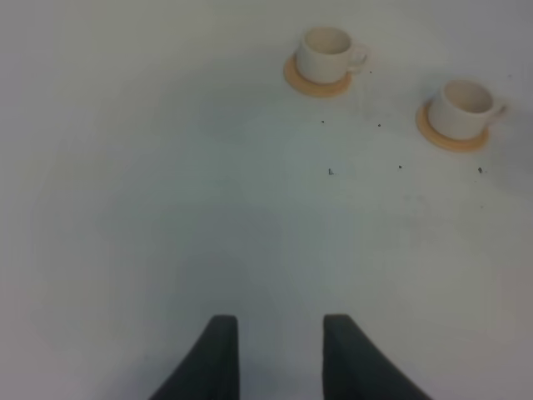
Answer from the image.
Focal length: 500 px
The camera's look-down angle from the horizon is 52°.
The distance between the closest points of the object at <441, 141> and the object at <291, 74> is 7.3 centimeters.
